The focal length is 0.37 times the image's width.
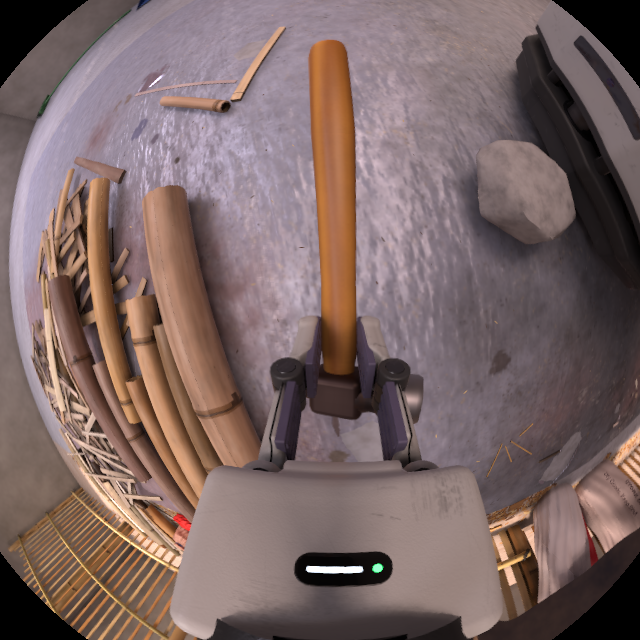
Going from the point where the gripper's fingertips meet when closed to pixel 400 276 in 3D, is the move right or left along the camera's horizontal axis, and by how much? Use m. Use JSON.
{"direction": "right", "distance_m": 0.091}

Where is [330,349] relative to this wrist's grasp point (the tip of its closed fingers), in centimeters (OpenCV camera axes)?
(-0.5, 0.2, 0.5)

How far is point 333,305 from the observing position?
5.27 inches

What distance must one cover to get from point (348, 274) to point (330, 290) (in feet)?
0.044

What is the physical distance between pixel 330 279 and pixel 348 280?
1.0 cm

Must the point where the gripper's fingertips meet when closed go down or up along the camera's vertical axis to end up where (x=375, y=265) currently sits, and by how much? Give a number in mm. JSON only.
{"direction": "up", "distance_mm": 84}

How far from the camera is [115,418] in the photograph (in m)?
0.392

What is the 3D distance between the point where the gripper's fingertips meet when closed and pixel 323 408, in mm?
43

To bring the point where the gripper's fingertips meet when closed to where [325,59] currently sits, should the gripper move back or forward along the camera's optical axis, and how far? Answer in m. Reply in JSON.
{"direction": "back", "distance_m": 0.041}

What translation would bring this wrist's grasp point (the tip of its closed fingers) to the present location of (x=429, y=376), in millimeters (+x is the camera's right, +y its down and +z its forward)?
(142, 63, 167)

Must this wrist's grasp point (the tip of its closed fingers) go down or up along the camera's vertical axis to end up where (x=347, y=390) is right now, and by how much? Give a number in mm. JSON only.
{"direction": "down", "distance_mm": 26}

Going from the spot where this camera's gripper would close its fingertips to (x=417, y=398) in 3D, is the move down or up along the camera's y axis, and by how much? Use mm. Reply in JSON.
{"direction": "down", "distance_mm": 28}

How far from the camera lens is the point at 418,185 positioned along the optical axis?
259mm

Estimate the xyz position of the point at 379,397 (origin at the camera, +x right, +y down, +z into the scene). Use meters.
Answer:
(0.027, 0.035, 0.102)

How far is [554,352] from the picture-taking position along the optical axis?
0.845 ft

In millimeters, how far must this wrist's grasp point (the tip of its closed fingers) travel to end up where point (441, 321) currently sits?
213

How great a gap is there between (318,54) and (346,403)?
24.6cm

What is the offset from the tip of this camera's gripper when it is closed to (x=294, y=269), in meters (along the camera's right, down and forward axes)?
(-0.044, -0.082, 0.171)

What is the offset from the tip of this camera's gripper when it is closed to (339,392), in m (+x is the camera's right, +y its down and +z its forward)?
(0.001, 0.028, 0.003)

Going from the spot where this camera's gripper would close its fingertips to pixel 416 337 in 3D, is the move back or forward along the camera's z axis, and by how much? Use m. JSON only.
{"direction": "forward", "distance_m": 0.161}
